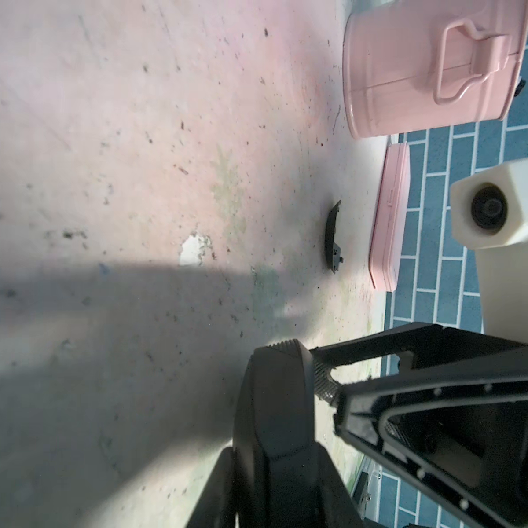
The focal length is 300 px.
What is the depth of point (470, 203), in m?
0.117
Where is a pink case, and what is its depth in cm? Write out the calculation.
Location: (386, 240)
Opposite edges: (380, 290), (399, 144)
Size in the image = √((399 - 380)² + (290 - 144)²) = 147 px
Real size ≈ 19.6 cm
Distance from the camera = focal length · real size / size in the image = 300 · 19.6 / 147 = 40.0 cm
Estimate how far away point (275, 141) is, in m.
0.147
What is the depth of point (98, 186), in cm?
7.3
